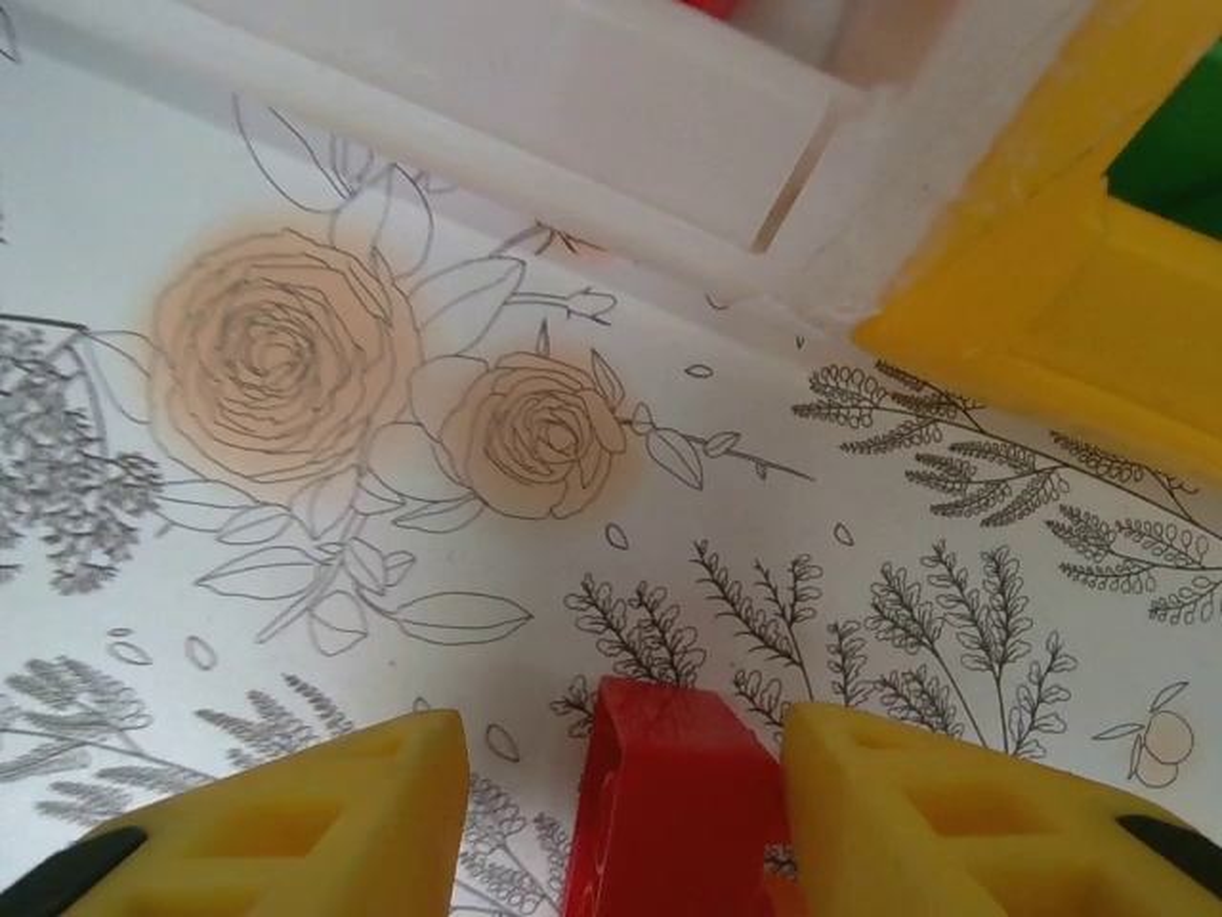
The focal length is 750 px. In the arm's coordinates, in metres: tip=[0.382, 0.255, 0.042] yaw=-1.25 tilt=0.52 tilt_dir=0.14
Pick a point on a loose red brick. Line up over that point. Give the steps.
Loose red brick: pixel (673, 803)
Spot straight below the gripper: (626, 742)
Offset right in the picture ≈ 0.004 m
Offset up in the picture ≈ -0.006 m
Picture right, in the arm's axes = (cos(yaw), sin(yaw)) = (cos(-1.25), sin(-1.25)) = (0.315, -0.949)
Picture up, in the arm's axes = (-sin(yaw), cos(yaw)) = (0.949, 0.315)
Move = offset right · picture right + offset up · picture up = 0.004 · (0.315, -0.949) + (-0.006) · (0.949, 0.315) = (-0.004, -0.006) m
Target = tip + move = (0.382, 0.255) + (-0.004, -0.006) = (0.378, 0.249) m
Distance to move = √((-0.004)² + (-0.006)²) = 0.007 m
Already lined up (within 0.02 m)? 0.007 < 0.02, so yes
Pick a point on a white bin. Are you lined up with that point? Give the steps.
White bin: pixel (573, 96)
Spot straight below the gripper: (626, 742)
Offset right in the picture ≈ -0.007 m
Offset up in the picture ≈ 0.075 m
Picture right, in the arm's axes = (cos(yaw), sin(yaw)) = (cos(-1.25), sin(-1.25)) = (0.315, -0.949)
Picture up, in the arm's axes = (-sin(yaw), cos(yaw)) = (0.949, 0.315)
Move = offset right · picture right + offset up · picture up = -0.007 · (0.315, -0.949) + 0.075 · (0.949, 0.315) = (0.069, 0.030) m
Target = tip + move = (0.382, 0.255) + (0.069, 0.030) = (0.451, 0.285) m
Distance to move = √(0.069² + 0.030²) = 0.075 m
Lined up (within 0.02 m)? 0.075 ≥ 0.02, so no
